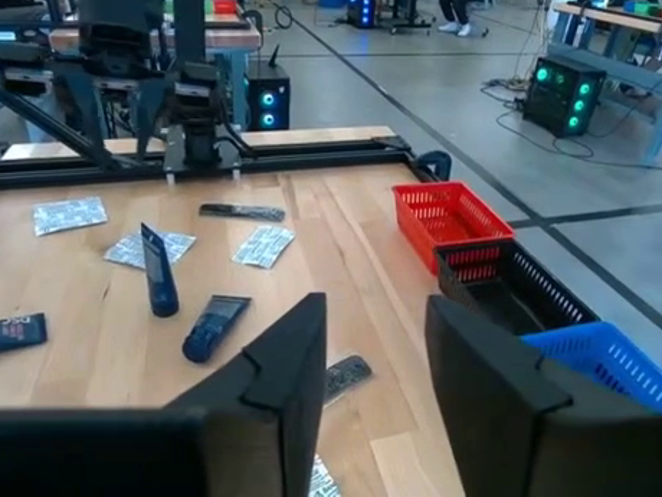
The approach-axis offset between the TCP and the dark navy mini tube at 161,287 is 34.0 centimeters.
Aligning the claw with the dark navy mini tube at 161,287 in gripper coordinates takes 19.4 centimeters to the left and 16.7 centimeters down.
